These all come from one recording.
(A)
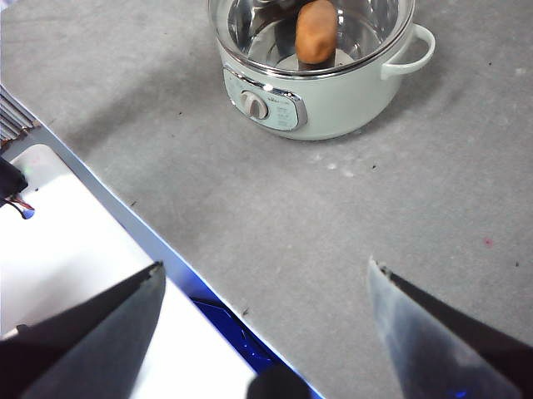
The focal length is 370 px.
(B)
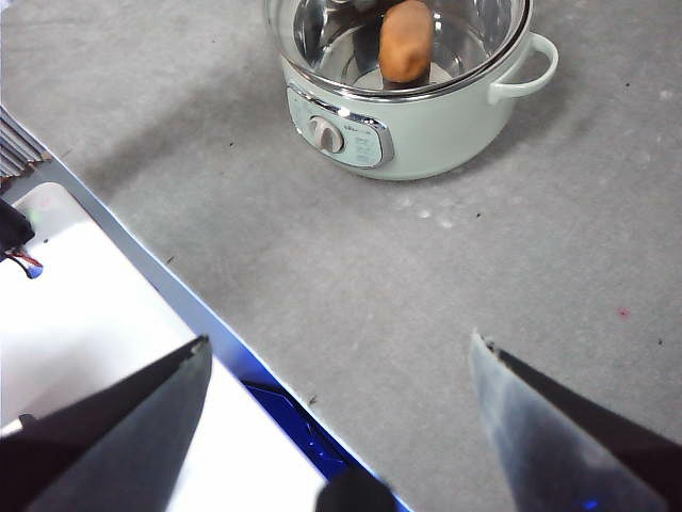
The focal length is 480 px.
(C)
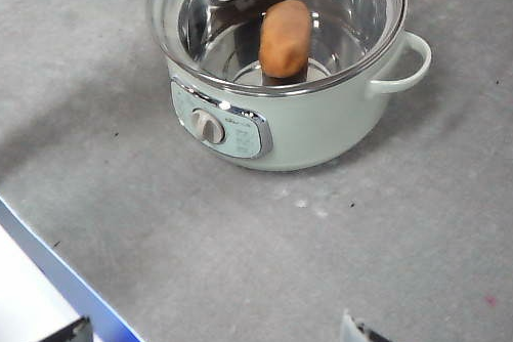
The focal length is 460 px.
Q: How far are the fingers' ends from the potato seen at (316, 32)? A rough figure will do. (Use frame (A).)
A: 16 in.
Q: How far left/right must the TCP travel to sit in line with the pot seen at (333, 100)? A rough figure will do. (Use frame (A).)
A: Right by 3 in.
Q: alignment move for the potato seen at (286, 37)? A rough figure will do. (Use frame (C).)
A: Right by 2 in, up by 4 in.
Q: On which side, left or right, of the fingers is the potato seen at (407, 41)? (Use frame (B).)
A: Right.
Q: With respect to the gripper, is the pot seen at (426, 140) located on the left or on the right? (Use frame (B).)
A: Right.
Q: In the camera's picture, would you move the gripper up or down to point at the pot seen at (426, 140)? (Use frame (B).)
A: Up.
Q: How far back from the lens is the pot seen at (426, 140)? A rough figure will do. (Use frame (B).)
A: 17 in.
